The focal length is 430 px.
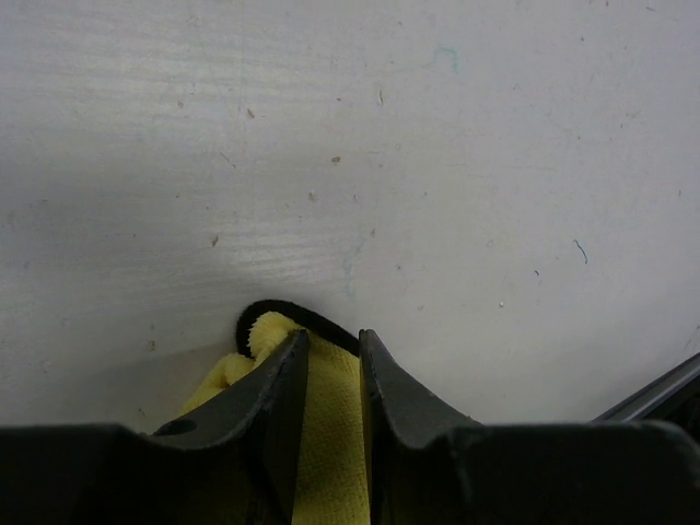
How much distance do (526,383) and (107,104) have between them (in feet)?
0.796

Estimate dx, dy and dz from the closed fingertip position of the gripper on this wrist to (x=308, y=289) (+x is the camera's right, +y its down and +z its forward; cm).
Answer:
(-0.9, -1.6, 0.4)

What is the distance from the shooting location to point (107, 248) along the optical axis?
114mm

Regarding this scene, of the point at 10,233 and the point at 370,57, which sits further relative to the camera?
the point at 370,57

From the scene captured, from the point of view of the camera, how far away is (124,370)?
12.2 centimetres

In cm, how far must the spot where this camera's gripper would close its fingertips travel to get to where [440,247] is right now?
6.6

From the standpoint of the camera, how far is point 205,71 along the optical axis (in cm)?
11.9

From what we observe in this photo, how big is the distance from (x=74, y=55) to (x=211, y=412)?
91 millimetres

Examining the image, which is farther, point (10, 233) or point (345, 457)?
point (345, 457)

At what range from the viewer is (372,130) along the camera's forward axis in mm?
154

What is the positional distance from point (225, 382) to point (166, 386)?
1.8 centimetres

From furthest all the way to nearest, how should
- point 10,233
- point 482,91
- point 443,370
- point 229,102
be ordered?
1. point 443,370
2. point 482,91
3. point 229,102
4. point 10,233

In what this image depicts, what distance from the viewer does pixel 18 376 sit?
108 millimetres

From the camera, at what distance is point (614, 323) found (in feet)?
0.984

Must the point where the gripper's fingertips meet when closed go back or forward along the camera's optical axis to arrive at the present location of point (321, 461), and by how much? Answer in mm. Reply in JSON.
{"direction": "back", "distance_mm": 18}

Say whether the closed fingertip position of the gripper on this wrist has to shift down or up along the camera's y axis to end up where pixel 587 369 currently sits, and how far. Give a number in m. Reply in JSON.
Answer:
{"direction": "down", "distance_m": 0.047}

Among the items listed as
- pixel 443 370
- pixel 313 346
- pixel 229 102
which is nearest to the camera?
pixel 229 102

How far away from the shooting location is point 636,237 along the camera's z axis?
0.956 feet

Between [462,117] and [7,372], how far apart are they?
0.572 feet

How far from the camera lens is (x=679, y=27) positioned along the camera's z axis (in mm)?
266

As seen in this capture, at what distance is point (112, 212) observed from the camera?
11.3cm

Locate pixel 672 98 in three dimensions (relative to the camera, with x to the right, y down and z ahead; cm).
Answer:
(21.0, -11.1, 28.1)

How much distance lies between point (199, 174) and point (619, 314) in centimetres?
30.0

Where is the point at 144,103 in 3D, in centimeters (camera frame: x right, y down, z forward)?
(-5.6, -4.3, 11.2)

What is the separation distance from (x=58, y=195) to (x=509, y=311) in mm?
200

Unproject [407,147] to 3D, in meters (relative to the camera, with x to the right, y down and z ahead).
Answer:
(0.019, -0.046, 0.164)

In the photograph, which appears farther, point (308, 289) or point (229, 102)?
point (308, 289)
